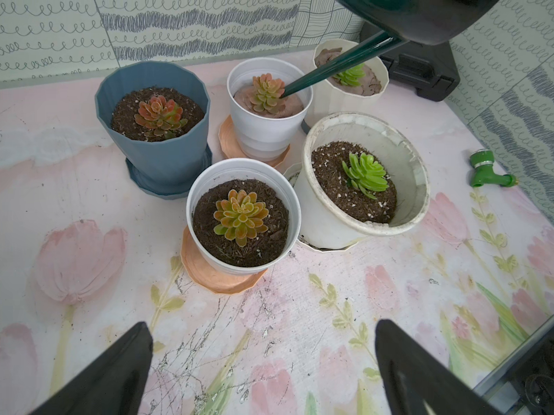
TCP approach offset of the blue pot located at (169, 163)	0.235 m.
the white pot located at (329, 229) lateral position vs fingertips	0.086 m right.
the peach-and-yellow succulent located at (241, 213) offset from gripper (L/R)	0.025 m left.
fingers to the white pot located at (329, 229) forward along the gripper's pointing direction	0.194 m.
